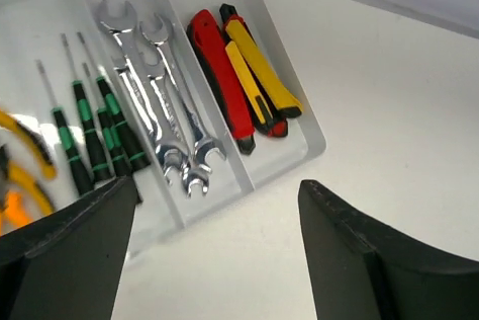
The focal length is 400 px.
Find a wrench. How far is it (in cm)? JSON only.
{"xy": [205, 145], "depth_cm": 41.0}
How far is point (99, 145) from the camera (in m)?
0.36
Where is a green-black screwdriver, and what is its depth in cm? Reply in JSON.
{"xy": [81, 178], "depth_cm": 35.0}
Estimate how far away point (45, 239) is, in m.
0.09
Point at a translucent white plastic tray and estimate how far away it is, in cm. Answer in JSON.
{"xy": [5, 24], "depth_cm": 35.6}
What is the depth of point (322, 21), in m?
0.50
